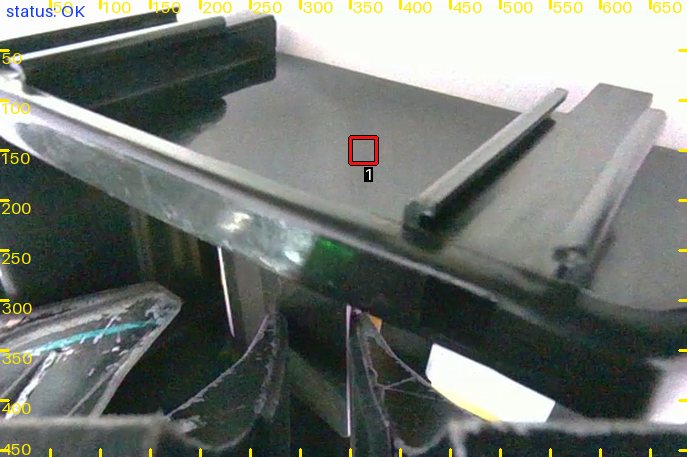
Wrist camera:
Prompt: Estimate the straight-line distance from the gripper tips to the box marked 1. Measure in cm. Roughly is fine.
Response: 6 cm

